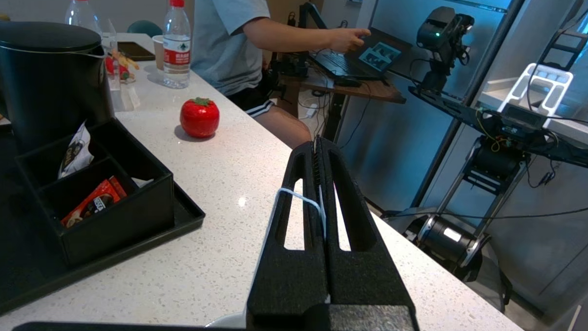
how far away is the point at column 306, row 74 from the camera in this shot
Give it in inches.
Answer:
49.7 inches.
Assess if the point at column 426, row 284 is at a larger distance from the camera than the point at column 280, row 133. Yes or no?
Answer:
No.
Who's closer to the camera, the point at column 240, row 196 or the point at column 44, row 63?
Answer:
The point at column 44, row 63.
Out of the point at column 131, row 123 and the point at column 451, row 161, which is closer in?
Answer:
The point at column 131, row 123.
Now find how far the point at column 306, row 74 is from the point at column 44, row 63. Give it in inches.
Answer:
39.0 inches.
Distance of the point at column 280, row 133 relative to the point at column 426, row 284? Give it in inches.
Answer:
33.3 inches.
